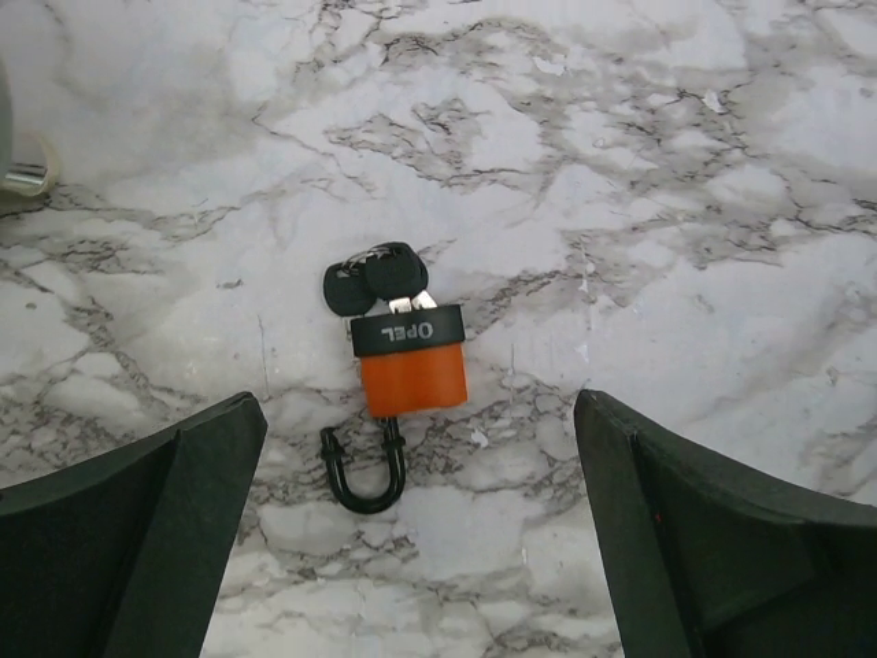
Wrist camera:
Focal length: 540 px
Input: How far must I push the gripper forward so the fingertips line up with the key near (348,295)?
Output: It's 8.0 centimeters.
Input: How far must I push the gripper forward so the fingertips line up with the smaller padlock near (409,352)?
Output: It's 5.3 centimeters.
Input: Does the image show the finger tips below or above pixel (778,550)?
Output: In the image, the finger tips are above pixel (778,550).
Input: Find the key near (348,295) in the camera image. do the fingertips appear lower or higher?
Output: In the camera image, the fingertips appear lower than the key near (348,295).
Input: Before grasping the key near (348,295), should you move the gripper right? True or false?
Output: false
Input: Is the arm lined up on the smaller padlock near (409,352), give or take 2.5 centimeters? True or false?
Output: false
